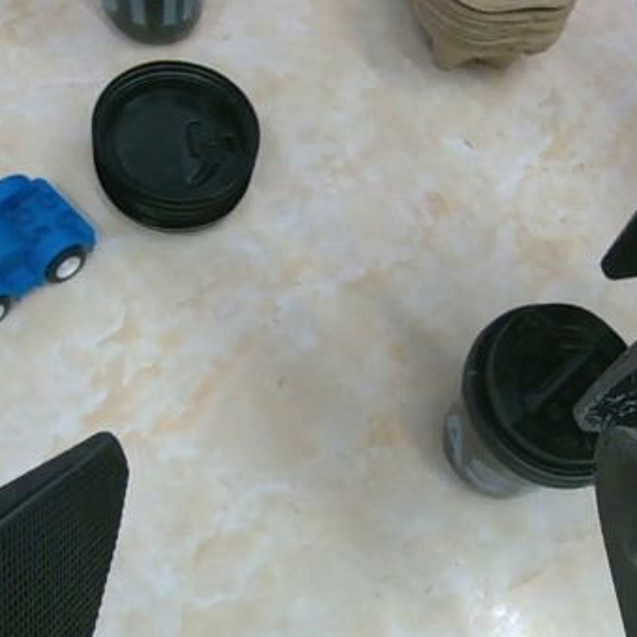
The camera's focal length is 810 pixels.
**need width of the lid at pixel [173, 113]
No need to be exact.**
It's about 0.09 meters across.

**For this image, determine the depth of the lid at pixel [173, 113]. No need to be exact.**
The depth is 0.47 meters.

